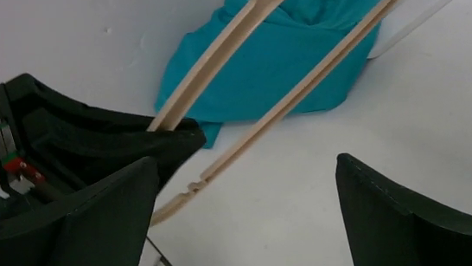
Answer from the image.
forward gap from the jaw tips along the gripper's axis to the teal cloth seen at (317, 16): 0.357 m
the teal cloth left or right of hand: right
